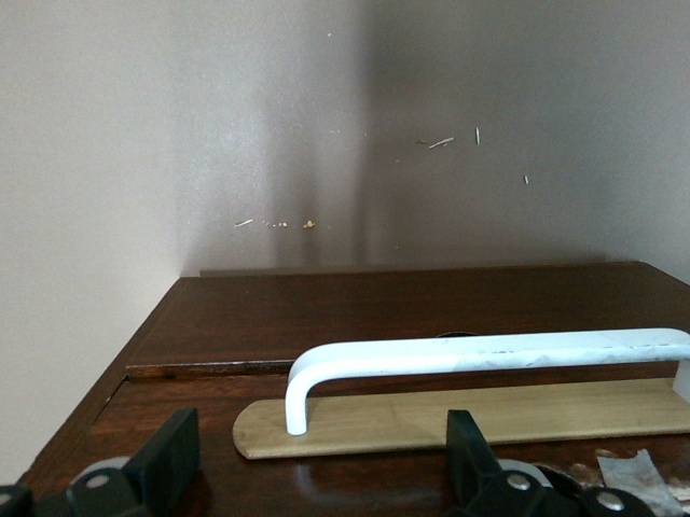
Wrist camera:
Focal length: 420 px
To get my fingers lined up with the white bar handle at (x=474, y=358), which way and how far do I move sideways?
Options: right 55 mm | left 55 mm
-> right 55 mm
